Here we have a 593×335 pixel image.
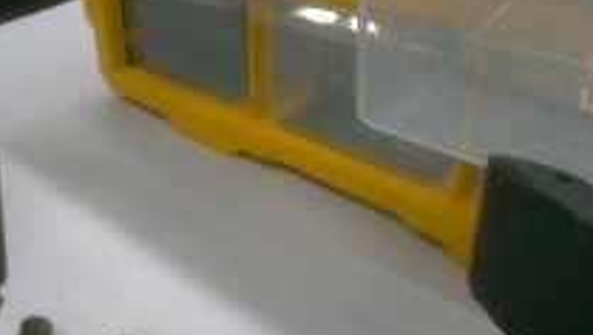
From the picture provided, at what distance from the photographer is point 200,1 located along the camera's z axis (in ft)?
1.083

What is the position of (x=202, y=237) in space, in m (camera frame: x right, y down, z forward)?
(-0.047, 0.035, 0.309)

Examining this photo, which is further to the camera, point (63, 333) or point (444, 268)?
point (444, 268)

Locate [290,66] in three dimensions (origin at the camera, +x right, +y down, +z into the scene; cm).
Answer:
(-0.4, -5.4, 33.3)

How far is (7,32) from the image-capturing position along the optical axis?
53.1cm

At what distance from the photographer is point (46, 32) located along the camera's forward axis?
531 mm

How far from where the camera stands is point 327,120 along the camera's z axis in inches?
13.09

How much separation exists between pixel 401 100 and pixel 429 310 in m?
0.138

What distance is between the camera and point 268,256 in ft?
0.979

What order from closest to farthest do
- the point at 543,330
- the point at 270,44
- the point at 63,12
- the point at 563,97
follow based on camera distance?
the point at 543,330
the point at 563,97
the point at 270,44
the point at 63,12

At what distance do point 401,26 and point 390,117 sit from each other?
27 mm

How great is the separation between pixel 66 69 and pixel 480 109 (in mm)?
394

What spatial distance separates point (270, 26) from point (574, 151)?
8.29 inches

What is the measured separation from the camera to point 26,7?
0.576 m

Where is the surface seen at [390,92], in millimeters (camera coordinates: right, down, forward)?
(23, -19, 165)

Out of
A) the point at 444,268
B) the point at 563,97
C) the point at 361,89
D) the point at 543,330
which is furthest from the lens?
the point at 444,268

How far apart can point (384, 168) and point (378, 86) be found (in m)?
0.156

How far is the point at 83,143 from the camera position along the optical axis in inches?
14.92

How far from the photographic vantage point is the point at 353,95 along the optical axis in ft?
1.039

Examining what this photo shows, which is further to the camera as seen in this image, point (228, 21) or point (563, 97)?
point (228, 21)

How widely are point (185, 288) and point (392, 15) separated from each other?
172 mm

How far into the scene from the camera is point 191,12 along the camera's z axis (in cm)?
36.1

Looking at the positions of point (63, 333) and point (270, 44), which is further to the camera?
point (270, 44)
